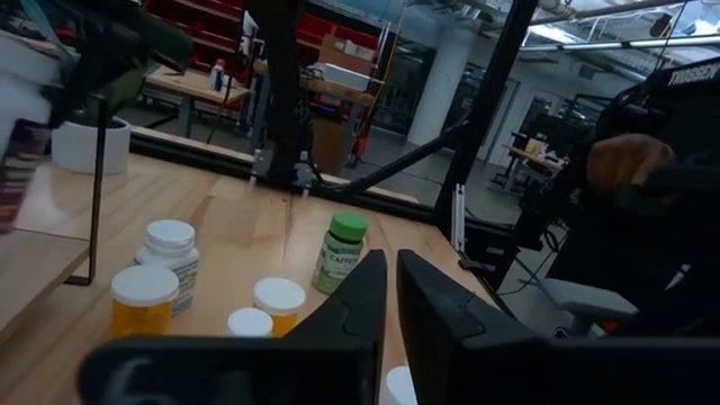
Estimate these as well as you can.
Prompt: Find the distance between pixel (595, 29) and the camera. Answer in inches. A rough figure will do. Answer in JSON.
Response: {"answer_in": 166}

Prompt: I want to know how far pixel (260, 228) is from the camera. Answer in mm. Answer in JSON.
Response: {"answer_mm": 565}

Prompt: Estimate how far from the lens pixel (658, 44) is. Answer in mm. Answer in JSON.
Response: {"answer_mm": 3702}

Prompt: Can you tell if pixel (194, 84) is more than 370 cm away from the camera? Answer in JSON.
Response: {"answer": false}

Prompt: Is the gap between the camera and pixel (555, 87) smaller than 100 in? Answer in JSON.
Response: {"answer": false}

